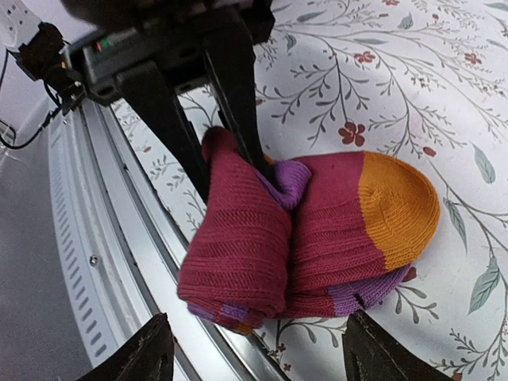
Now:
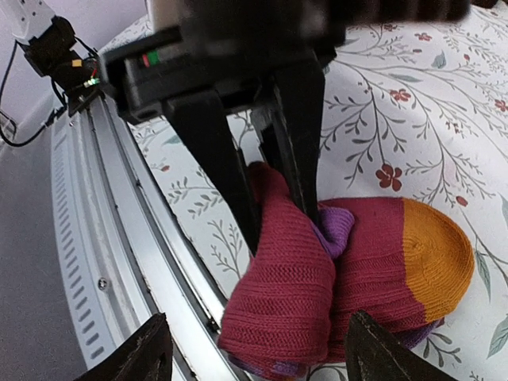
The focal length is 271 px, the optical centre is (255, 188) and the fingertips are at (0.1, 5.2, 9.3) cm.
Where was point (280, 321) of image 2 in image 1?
[224, 262]
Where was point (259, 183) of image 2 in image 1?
[210, 143]
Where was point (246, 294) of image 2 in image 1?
[197, 241]
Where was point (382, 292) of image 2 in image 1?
[339, 240]
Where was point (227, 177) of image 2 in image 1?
[171, 133]
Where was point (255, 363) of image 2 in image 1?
[204, 306]
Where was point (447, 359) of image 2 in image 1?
[422, 315]
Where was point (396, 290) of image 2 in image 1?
[354, 238]
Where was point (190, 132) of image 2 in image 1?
[136, 98]
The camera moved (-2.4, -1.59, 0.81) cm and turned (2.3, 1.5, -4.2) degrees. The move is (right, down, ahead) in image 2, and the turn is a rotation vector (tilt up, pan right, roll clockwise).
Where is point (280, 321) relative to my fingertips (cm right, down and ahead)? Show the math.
Same point in image 1: (224, 262)
Lens distortion: significant, but it mostly cancels in the depth
With the camera's turn undone = (224, 262) rotated by (-2.3, -1.5, 4.2) degrees = (211, 271)
Disparity in x = 211 - 280 = -69 px
Pixels from centre = 211 - 255 = -44 px
Depth = (focal length * move right - pixels from centre * move ahead) / disparity = (271 * (-2.4) - (-44) * 0.81) / (-69) = (-650.4 - (-35.64)) / (-69) = -614.76 / (-69) = 8.9 cm
Right of the camera ~ 0.9 cm
Down from the camera ~ 4.8 cm
From the fingertips = (right, down, depth) - fingertips = (0.9, 4.8, 8.9) - (0.1, 5.2, 9.3) = (0.8, -0.4, -0.4) cm
Between the fingers? yes
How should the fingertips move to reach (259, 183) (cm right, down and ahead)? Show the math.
Same point in image 1: (210, 143)
Lens distortion: small
With the camera's turn undone = (210, 143) rotated by (-2.3, -1.5, 4.2) degrees = (206, 151)
Disparity in x = 206 - 259 = -53 px
Pixels from centre = 206 - 255 = -49 px
Depth = (focal length * move right - pixels from centre * move ahead) / disparity = (271 * (-2.4) - (-49) * 0.81) / (-53) = (-650.4 - (-39.69)) / (-53) = -610.71 / (-53) = 11.5 cm
Right of the camera = (x - centre x) * depth / focal length = (259 - 255) * 11.5 / 271 = 0.2 cm
Down from the camera = (y - centre y) * depth / focal length = (183 - 188) * 11.5 / 271 = -0.2 cm
From the fingertips = (right, down, depth) - fingertips = (0.2, -0.2, 11.5) - (0.1, 5.2, 9.3) = (0.1, -5.4, 2.2) cm
Between the fingers? no
